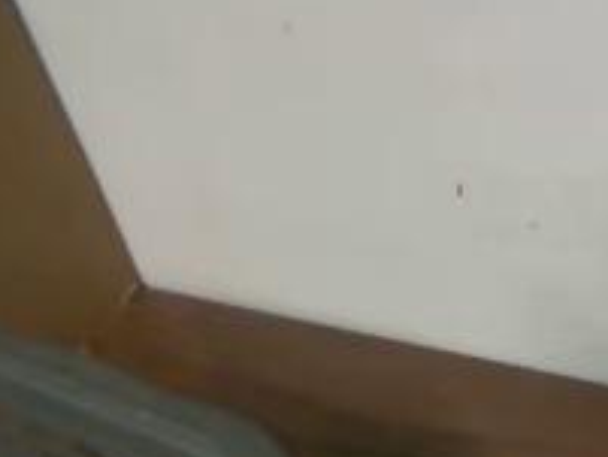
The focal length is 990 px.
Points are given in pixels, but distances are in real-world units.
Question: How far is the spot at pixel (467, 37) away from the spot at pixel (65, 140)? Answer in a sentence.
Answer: Going straight from the spot at pixel (467, 37) to the spot at pixel (65, 140) covers 39.3 cm.

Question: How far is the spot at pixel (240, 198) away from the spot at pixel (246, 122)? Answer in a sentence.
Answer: Going straight from the spot at pixel (240, 198) to the spot at pixel (246, 122) covers 8.3 cm.

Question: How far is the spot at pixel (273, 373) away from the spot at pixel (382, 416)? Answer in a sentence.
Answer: Going straight from the spot at pixel (273, 373) to the spot at pixel (382, 416) covers 11.1 cm.

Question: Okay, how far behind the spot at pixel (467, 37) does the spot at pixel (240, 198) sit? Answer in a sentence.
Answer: The spot at pixel (240, 198) sits deeper in the scene than the spot at pixel (467, 37), by 20.8 cm.

